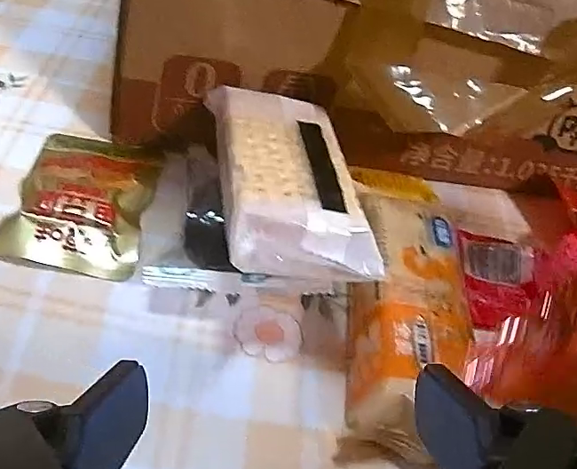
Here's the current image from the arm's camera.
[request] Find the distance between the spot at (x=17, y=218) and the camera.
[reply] 25.8 centimeters.
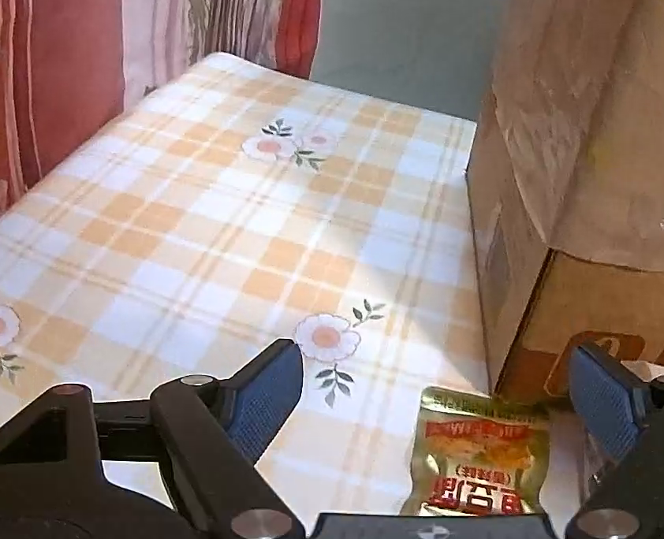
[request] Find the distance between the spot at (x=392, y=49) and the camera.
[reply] 119.9 centimeters.
